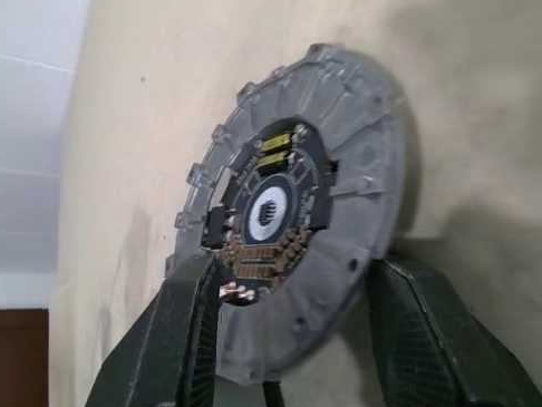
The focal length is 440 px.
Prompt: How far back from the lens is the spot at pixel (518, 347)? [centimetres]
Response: 7.7 cm

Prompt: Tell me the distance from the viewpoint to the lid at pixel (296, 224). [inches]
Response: 4.5 in

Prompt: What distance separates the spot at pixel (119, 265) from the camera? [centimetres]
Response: 33.4 cm

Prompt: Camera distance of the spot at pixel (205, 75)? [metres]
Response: 0.214 m

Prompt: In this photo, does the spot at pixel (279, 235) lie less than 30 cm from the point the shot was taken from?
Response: yes

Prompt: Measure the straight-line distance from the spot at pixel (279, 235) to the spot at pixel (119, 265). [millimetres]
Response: 249 mm

